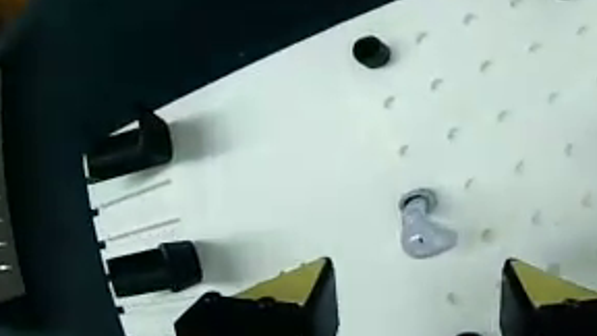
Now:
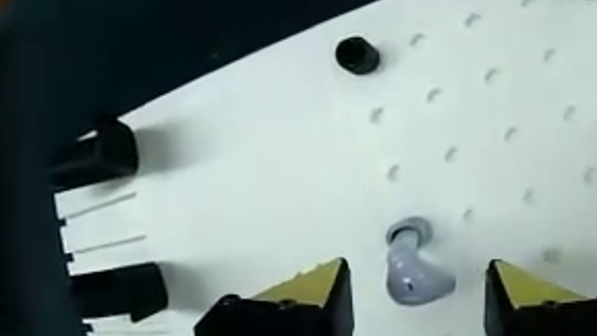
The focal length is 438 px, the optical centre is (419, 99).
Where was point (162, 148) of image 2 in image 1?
[195, 138]
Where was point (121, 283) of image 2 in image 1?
[160, 261]
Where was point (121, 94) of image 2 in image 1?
[149, 92]
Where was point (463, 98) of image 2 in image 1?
[462, 86]
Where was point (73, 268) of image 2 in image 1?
[108, 253]
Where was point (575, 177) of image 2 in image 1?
[558, 151]
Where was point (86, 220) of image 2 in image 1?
[122, 208]
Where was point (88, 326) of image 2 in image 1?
[119, 309]
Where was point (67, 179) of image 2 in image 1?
[106, 170]
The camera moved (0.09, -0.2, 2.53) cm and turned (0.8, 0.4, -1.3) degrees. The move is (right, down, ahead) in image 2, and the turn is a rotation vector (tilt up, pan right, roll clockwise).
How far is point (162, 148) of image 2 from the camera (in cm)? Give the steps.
Match in image 1: (195, 138)
Lens distortion: too large to triangulate
Depth ≈ 16.5 cm
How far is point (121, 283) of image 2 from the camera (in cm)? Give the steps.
Match in image 1: (160, 261)
Lens distortion: too large to triangulate
Depth ≈ 13.2 cm
